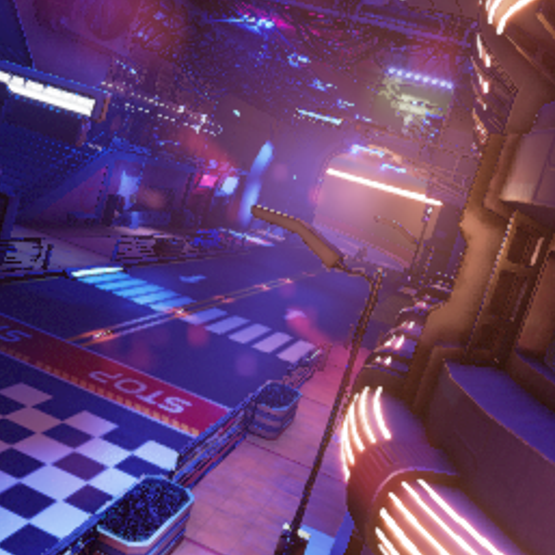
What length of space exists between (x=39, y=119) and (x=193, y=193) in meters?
37.1

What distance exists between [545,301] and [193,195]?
169 feet

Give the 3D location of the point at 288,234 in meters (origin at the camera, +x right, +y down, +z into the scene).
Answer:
(0.93, -4.13, 64.17)

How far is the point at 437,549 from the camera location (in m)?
4.90

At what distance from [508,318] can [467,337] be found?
600 millimetres

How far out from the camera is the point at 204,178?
180 feet

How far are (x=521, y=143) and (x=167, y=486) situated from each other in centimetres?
876

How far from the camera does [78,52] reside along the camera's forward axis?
899 inches

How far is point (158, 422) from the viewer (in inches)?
679

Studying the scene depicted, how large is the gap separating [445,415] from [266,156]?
5914 centimetres

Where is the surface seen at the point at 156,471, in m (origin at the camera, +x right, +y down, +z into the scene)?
(-2.58, 4.10, 14.77)

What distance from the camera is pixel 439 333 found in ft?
24.6

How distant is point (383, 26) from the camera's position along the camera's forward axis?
31.0 meters

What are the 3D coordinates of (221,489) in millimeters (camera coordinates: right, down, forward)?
(-1185, 4371, 14508)

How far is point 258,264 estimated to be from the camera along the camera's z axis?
47259 millimetres

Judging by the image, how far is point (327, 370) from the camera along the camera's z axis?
25.9 m

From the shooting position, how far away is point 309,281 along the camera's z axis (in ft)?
153

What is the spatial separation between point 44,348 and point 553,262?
640 inches
